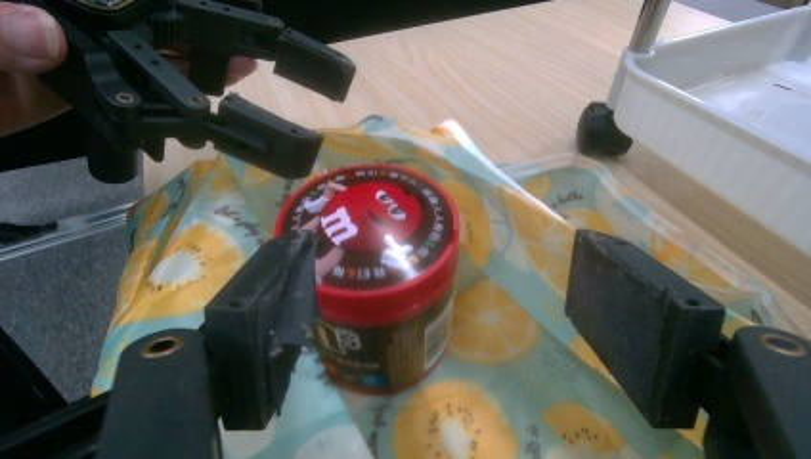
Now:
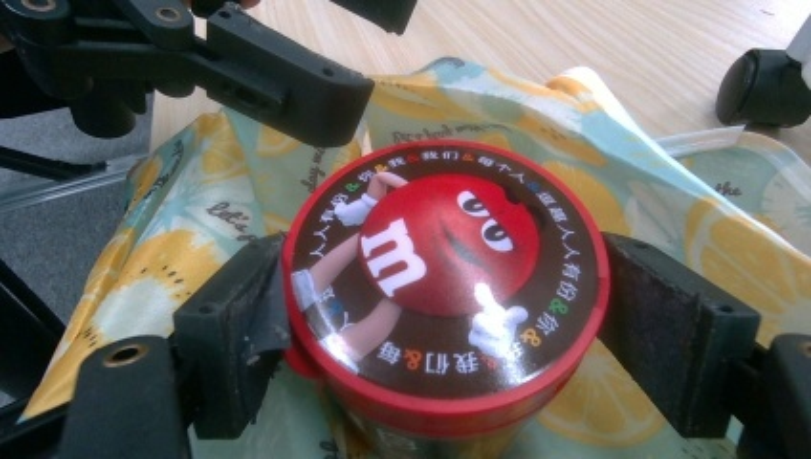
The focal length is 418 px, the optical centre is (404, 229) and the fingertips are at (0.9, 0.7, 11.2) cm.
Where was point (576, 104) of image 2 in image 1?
[444, 141]
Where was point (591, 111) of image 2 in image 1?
[451, 144]
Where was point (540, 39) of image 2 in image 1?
[453, 98]
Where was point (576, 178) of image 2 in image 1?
[455, 186]
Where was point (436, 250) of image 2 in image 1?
[363, 220]
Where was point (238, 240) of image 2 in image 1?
[235, 226]
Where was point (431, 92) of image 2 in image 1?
[361, 138]
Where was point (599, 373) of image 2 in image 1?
[491, 321]
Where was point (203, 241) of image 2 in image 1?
[213, 228]
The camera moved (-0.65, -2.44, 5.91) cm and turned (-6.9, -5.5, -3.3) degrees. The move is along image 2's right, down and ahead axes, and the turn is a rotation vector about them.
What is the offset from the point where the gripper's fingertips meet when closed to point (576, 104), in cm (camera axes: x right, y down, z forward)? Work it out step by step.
In image 1: (444, 141)
Lens distortion: small
Corrected for the turn = (444, 141) rotated by (6.9, 5.5, 3.3) degrees = (494, 89)
Shift in x = 494 - 576 = -82 px
Pixels from centre = 494 - 404 = 90 px
Depth = (focal length * move right - pixels from centre * move ahead) / shift = (418 * (-0.65) - 90 * 5.91) / (-82) = (-271.7 - 531.9) / (-82) = -803.6 / (-82) = 9.8 cm
Right of the camera = (x - centre x) * depth / focal length = (576 - 404) * 9.8 / 418 = 4.0 cm
Down from the camera = (y - centre y) * depth / focal length = (104 - 229) * 9.8 / 418 = -2.9 cm
From the fingertips = (right, down, depth) - fingertips = (4.0, -2.9, 9.8) - (0.9, 0.7, 11.2) = (3.1, -3.6, -1.4) cm
Would closing now pinch that exact spot? no
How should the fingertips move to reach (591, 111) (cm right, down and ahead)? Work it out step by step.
In image 1: (451, 144)
Lens distortion: small
Corrected for the turn = (451, 144) rotated by (6.9, 5.5, 3.3) degrees = (501, 92)
Shift in x = 501 - 591 = -90 px
Pixels from centre = 501 - 404 = 97 px
Depth = (focal length * move right - pixels from centre * move ahead) / shift = (418 * (-0.65) - 97 * 5.91) / (-90) = (-271.7 - 573.27) / (-90) = -844.97 / (-90) = 9.4 cm
Right of the camera = (x - centre x) * depth / focal length = (591 - 404) * 9.4 / 418 = 4.2 cm
Down from the camera = (y - centre y) * depth / focal length = (111 - 229) * 9.4 / 418 = -2.7 cm
From the fingertips = (right, down, depth) - fingertips = (4.2, -2.7, 9.4) - (0.9, 0.7, 11.2) = (3.3, -3.4, -1.8) cm
Would closing now pinch that exact spot? no
